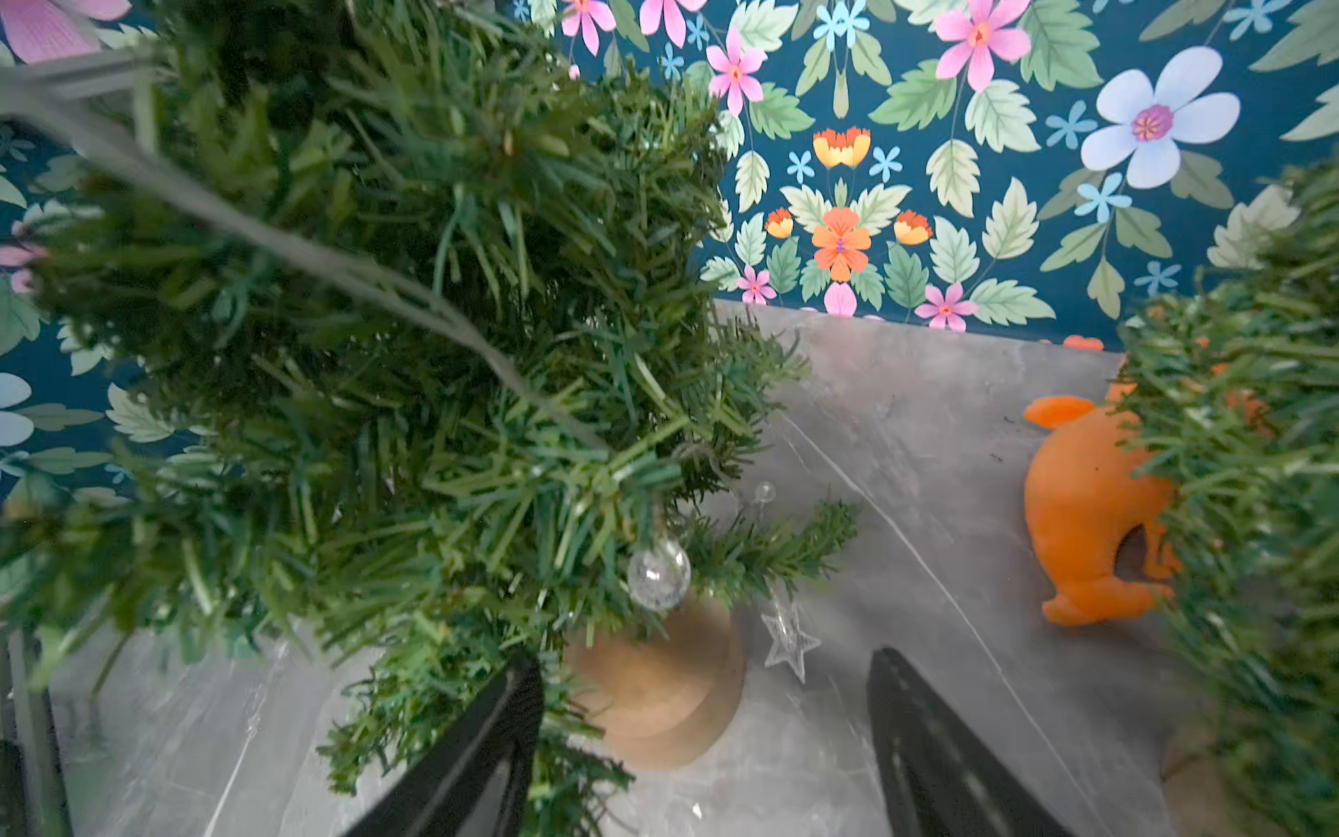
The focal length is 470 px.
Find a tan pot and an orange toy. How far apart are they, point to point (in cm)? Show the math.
Tan pot: at (662, 687), depth ≈ 27.1 cm
Orange toy: at (1085, 498), depth ≈ 29.0 cm
Offset in the image plane ≈ 27.8 cm
Depth offset = 29.0 − 27.1 = 1.9 cm
Straight-line distance = √(offset in the image plane² + depth offset²) = √(27.8² + 1.9²) = 27.9 cm
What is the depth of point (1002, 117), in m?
0.411
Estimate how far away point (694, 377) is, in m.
0.148
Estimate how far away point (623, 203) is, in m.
0.129
